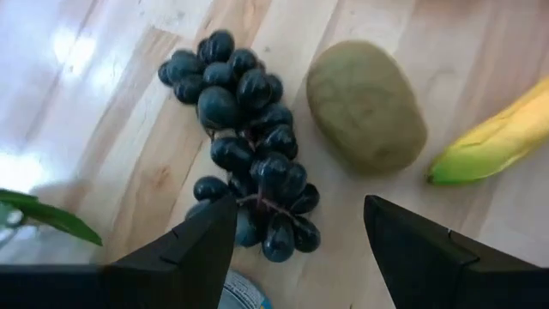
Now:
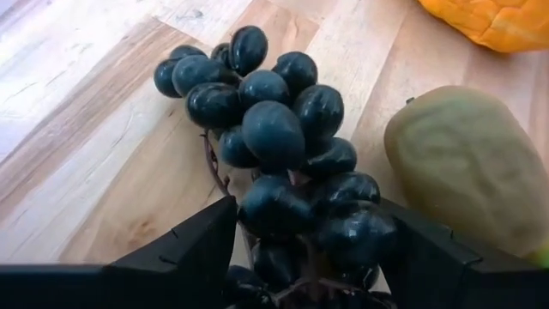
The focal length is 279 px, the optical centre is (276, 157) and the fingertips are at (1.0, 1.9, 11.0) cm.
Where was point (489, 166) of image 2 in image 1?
[352, 107]
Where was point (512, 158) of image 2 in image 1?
[368, 99]
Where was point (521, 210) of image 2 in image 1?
[376, 137]
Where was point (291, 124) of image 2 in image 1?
[226, 101]
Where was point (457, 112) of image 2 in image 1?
[334, 67]
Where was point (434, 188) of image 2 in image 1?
[327, 126]
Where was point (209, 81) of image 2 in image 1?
[188, 75]
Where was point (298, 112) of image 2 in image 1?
[238, 90]
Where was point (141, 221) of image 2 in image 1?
[161, 169]
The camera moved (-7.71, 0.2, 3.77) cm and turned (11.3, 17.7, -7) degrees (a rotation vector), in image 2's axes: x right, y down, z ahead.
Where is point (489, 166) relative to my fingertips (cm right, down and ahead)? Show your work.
In image 1: (352, 107)
Lens distortion: small
Without the rotation = (352, 107) rotated by (-11.3, -17.7, 7) degrees = (265, 168)
Disparity in x = 265 − 489 = -224 px
Pixels from centre = 265 − 276 = -11 px
Depth = (focal length × move right − pixels from centre × move ahead) ÷ disparity = (279 × (-7.71) − (-11) × 3.77) ÷ (-224) = (-2151.09 − (-41.47)) ÷ (-224) = -2109.62 ÷ (-224) = 9.4 cm
Right of the camera = (x − centre x) × depth ÷ focal length = (489 − 276) × 9.4 ÷ 279 = 7.2 cm
Down from the camera = (y − centre y) × depth ÷ focal length = (166 − 157) × 9.4 ÷ 279 = 0.3 cm
From the fingertips = (right, down, depth) − fingertips = (7.2, 0.3, 9.4) − (1.0, 1.9, 11.0) = (6.2, -1.6, -1.6) cm
Would closing now pinch that exact spot? no
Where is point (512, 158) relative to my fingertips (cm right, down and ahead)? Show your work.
In image 1: (368, 99)
Lens distortion: small
Without the rotation = (368, 99) rotated by (-11.3, -17.7, 7) degrees = (280, 162)
Disparity in x = 280 − 512 = -232 px
Pixels from centre = 280 − 276 = 4 px
Depth = (focal length × move right − pixels from centre × move ahead) ÷ disparity = (279 × (-7.71) − 4 × 3.77) ÷ (-232) = (-2151.09 − 15.08) ÷ (-232) = -2166.17 ÷ (-232) = 9.3 cm
Right of the camera = (x − centre x) × depth ÷ focal length = (512 − 276) × 9.3 ÷ 279 = 7.9 cm
Down from the camera = (y − centre y) × depth ÷ focal length = (158 − 157) × 9.3 ÷ 279 = 0.0 cm
From the fingertips = (right, down, depth) − fingertips = (7.9, 0.0, 9.3) − (1.0, 1.9, 11.0) = (6.9, -1.9, -1.7) cm
Would closing now pinch that exact spot? no
